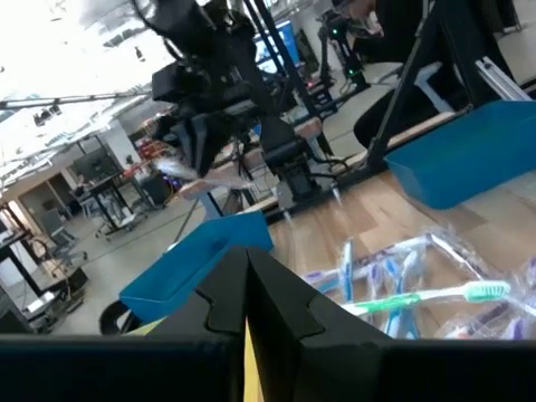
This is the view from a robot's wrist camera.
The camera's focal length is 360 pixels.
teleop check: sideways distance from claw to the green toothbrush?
218 millimetres right.
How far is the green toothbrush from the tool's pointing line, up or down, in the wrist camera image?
122 millimetres down.
